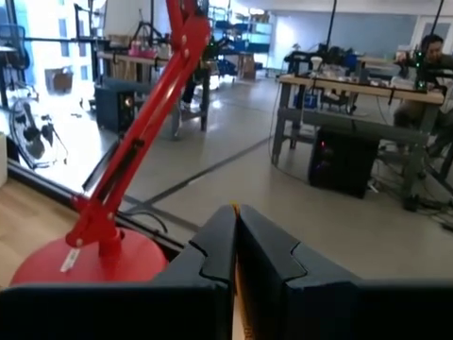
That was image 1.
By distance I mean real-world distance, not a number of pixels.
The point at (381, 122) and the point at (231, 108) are 2.59 meters apart.
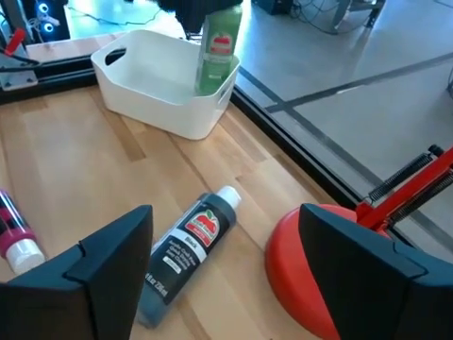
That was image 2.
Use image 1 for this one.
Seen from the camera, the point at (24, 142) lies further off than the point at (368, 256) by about 0.29 meters.
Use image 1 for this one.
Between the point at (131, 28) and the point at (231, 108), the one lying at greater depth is the point at (231, 108).
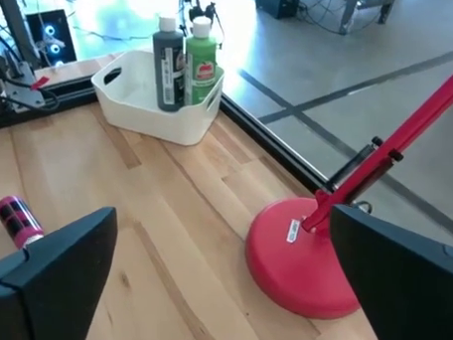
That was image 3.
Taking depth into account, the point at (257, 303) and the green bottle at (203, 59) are 0.35 meters apart.
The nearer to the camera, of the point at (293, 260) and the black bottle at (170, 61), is the point at (293, 260).
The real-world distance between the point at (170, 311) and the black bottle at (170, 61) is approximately 0.37 meters.
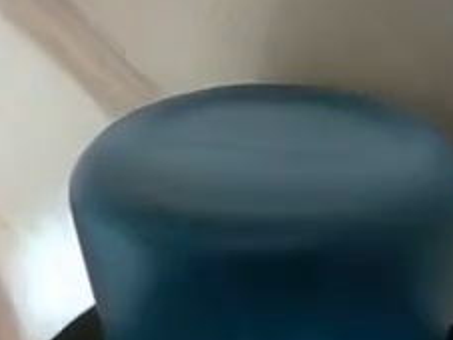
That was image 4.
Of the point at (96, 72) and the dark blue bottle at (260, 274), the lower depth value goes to the dark blue bottle at (260, 274).
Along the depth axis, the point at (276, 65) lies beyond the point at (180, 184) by 0.03 meters.
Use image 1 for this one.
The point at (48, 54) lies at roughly 4.30 meters from the camera.
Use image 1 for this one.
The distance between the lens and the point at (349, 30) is 4.59 meters.
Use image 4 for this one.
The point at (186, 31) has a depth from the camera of 0.10 meters.
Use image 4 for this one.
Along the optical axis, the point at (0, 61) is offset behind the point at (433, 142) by 0.05 meters.
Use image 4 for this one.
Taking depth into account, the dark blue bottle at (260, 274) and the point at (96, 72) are 0.06 meters apart.
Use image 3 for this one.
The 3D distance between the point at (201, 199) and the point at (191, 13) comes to 2.19 meters.
